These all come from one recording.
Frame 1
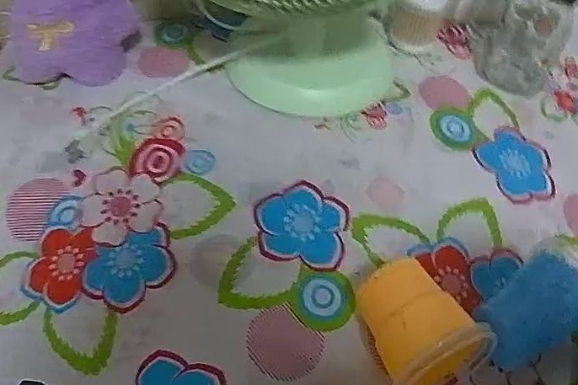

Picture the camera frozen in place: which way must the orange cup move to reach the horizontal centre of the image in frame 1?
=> left
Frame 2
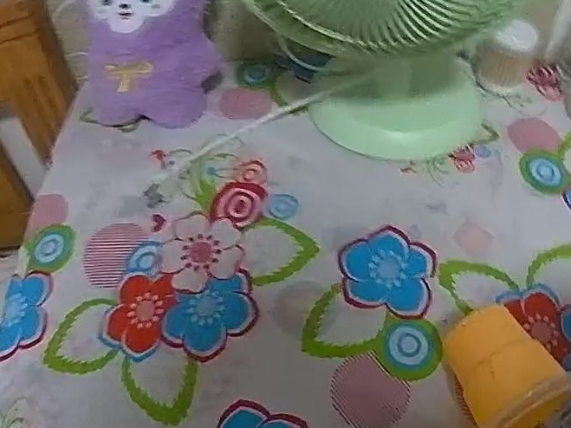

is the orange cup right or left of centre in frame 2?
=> right
